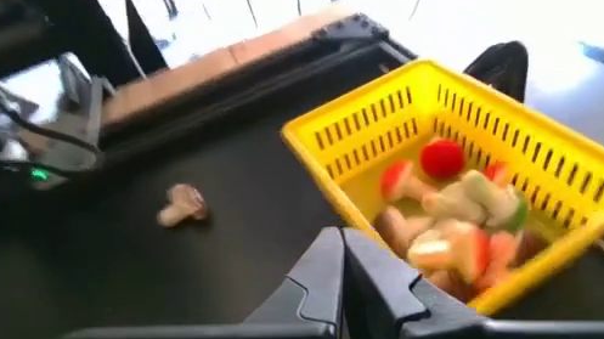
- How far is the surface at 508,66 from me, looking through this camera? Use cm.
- 29.3 centimeters
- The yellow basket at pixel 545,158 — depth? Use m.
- 0.200 meters
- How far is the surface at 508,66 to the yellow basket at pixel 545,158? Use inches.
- 4.8 inches
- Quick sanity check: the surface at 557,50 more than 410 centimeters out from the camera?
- no
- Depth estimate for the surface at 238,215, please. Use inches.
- 11.3 inches
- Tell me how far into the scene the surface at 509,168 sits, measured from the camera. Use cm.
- 22.5 centimeters
